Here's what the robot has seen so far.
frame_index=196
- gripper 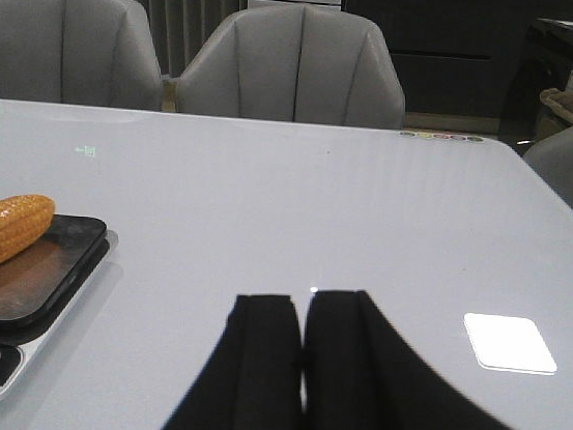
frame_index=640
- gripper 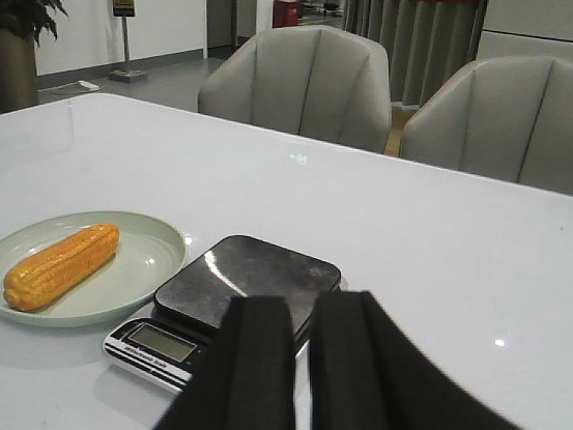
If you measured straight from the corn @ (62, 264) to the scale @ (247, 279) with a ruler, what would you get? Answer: 6.8 in
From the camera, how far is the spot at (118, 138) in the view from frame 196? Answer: 29.5 in
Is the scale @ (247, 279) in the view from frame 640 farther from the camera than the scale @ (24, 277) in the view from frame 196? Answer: yes
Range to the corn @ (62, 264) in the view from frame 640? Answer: 19.1 in
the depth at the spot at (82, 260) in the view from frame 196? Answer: 15.7 in
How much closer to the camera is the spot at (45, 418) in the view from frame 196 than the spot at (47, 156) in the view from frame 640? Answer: 19.8 in
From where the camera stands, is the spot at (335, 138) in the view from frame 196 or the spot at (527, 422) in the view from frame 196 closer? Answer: the spot at (527, 422) in the view from frame 196
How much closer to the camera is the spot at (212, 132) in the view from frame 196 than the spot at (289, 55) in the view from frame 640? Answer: 18.4 in
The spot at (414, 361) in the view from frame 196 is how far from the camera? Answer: 3.3 in
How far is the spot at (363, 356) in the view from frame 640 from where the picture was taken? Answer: 3.6 in
